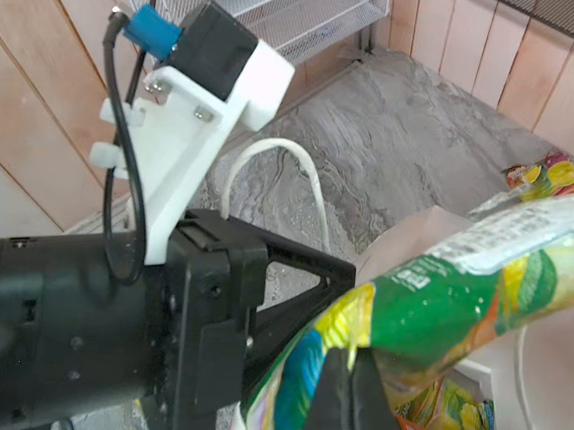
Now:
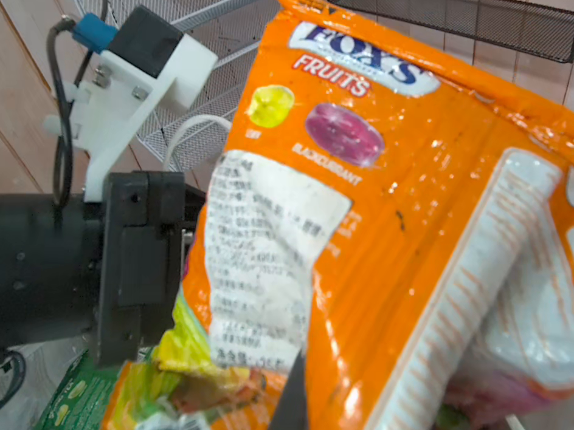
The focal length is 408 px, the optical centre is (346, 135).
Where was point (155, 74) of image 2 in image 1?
[224, 95]
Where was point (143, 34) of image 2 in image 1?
[212, 43]
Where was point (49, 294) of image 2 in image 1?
[114, 380]
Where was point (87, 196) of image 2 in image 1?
[149, 258]
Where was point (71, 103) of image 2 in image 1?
[128, 131]
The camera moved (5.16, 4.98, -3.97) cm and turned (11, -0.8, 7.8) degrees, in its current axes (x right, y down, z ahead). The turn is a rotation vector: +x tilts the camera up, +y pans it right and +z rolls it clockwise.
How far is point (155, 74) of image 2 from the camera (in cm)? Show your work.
In image 1: (224, 95)
Lens distortion: small
Corrected for the turn = (224, 95) rotated by (-11, 0.8, -7.8) degrees = (231, 190)
Parallax in y = 190 − 74 = 116 px
Pixels from centre = 190 − 135 = 55 px
Depth = (focal length × move down − pixels from centre × move ahead) / parallax = (408 × 4.98 − 55 × (-3.97)) / 116 = (2031.84 − (-218.35)) / 116 = 2250.19 / 116 = 19.4 cm
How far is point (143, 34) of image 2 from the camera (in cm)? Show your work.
In image 1: (212, 43)
Lens distortion: small, but non-square pixels can throw off triangulation
Estimated depth ≈ 20.0 cm
